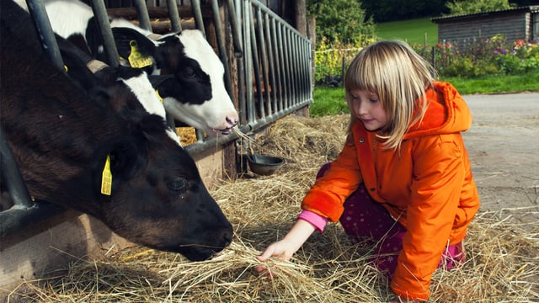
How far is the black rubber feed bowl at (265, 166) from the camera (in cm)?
440.6
